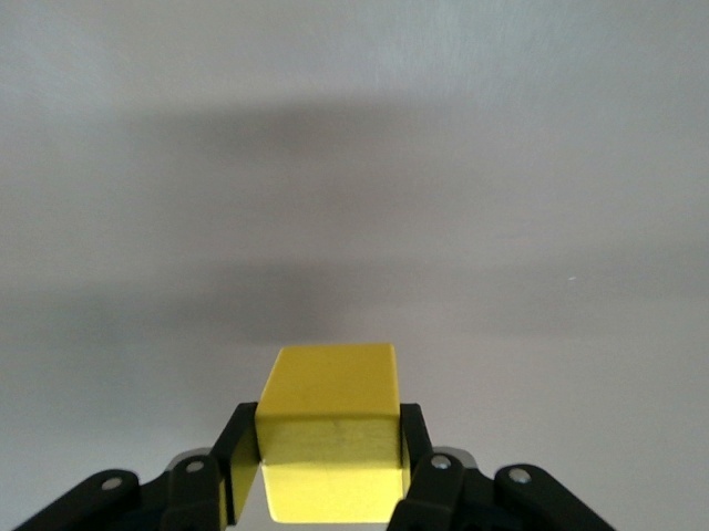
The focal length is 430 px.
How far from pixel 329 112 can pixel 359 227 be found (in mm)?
74

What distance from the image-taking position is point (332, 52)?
0.789 ft

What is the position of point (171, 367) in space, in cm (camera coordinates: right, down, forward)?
(-14.8, 8.0, 33.8)

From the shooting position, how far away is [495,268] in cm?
28.5

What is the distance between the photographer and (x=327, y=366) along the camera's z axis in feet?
0.543

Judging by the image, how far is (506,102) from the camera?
0.801 feet

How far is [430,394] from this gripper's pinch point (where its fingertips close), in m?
0.184

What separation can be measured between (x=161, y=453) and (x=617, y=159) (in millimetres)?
419

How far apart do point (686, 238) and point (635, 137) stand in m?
0.076

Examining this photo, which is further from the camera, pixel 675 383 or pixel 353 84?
pixel 675 383

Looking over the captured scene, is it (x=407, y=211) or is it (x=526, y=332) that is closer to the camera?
(x=407, y=211)

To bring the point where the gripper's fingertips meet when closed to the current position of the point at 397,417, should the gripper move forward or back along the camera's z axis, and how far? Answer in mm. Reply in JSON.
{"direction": "back", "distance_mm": 28}

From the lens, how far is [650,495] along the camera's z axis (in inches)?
14.00

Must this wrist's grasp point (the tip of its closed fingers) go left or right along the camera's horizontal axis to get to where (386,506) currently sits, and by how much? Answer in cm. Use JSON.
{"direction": "right", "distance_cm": 2.1}

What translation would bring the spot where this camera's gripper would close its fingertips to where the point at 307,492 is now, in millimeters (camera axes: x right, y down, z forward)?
(-6, 18, -17)

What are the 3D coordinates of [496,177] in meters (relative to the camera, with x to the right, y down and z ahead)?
(0.085, -0.055, 0.262)

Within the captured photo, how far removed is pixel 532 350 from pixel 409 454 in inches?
8.51

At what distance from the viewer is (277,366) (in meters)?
0.170

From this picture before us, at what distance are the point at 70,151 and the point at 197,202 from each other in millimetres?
87

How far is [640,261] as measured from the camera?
276 mm

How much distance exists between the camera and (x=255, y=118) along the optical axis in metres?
0.258

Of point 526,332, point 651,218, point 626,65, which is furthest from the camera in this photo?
point 526,332

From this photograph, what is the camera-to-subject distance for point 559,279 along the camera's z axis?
0.285m

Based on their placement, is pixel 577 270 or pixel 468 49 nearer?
pixel 468 49

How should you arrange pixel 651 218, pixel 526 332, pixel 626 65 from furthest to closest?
pixel 526 332 > pixel 651 218 > pixel 626 65

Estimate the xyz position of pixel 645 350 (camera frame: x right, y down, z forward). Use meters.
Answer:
(0.205, 0.059, 0.302)

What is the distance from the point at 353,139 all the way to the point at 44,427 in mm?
370
